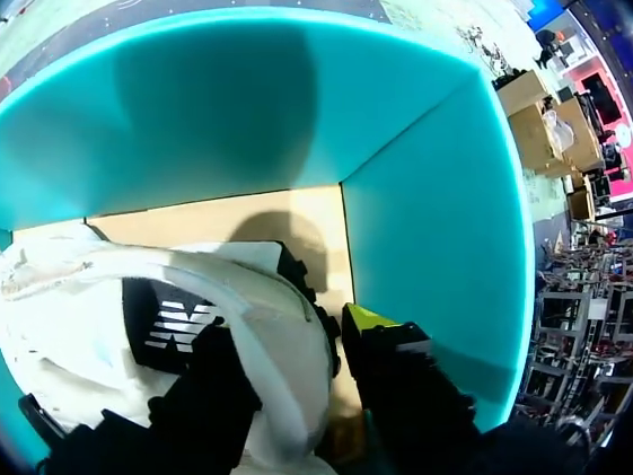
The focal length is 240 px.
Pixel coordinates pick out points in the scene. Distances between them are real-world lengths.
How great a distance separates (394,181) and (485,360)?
9.1 cm

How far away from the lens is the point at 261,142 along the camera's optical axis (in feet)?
0.289

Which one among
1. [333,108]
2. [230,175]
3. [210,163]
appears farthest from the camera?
[230,175]

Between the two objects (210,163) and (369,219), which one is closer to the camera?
(210,163)

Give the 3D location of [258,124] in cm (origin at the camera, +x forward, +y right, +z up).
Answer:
(7.5, -2.0, 3.9)

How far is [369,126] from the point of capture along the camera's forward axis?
88mm

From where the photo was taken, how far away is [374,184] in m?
0.130

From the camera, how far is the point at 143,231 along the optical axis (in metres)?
0.139

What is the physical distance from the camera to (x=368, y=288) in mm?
154

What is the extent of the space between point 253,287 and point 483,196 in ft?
0.265

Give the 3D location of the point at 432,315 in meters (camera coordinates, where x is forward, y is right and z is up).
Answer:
(0.093, 0.051, -0.035)

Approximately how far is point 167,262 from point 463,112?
4.38 inches

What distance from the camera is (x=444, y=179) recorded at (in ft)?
0.257

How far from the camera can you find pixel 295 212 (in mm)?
168

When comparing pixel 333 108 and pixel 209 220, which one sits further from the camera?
pixel 209 220

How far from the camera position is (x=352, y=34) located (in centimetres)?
3.9

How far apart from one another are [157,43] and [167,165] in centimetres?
6.7

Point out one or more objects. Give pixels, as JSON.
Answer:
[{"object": "shoe", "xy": [115, 287]}]
